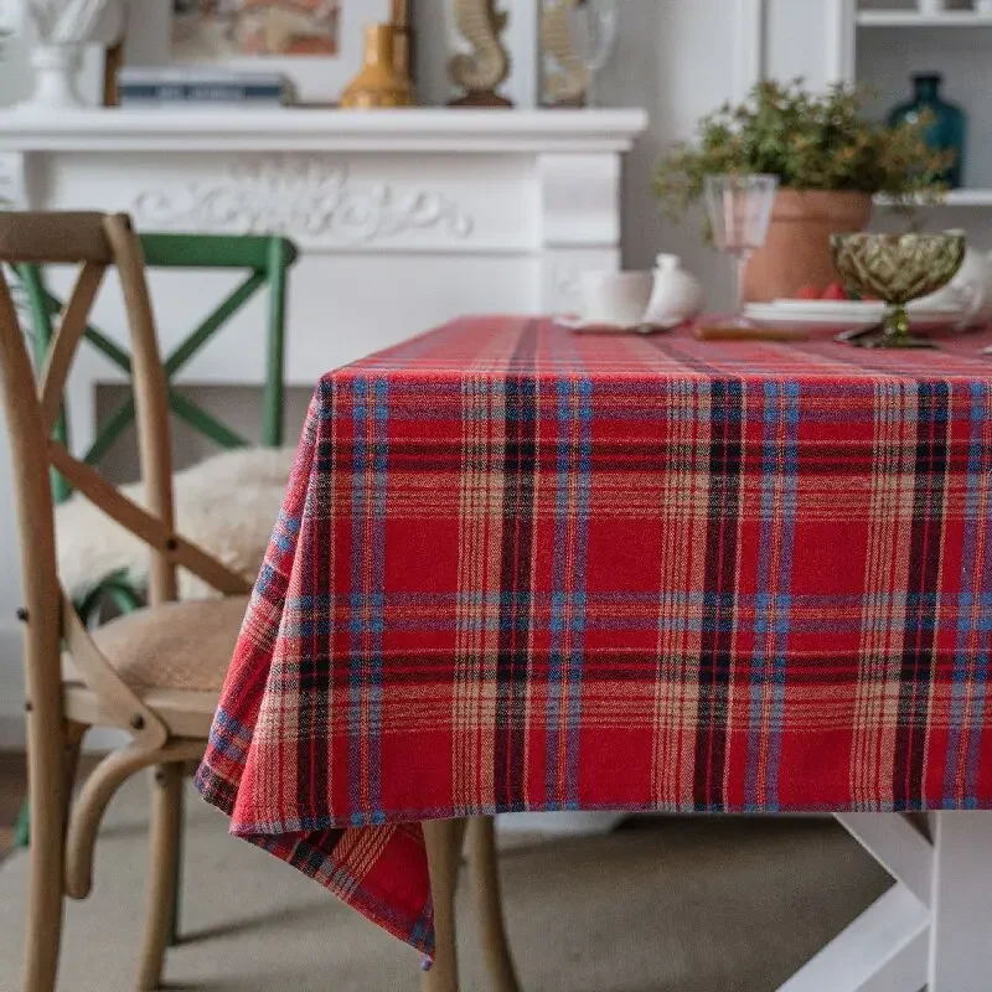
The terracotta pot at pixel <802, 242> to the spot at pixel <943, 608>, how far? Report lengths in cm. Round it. 123 centimeters
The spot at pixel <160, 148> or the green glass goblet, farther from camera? the spot at pixel <160, 148>
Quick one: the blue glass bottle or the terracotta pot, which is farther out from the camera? the blue glass bottle
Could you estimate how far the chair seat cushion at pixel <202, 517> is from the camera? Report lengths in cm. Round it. 319 centimeters
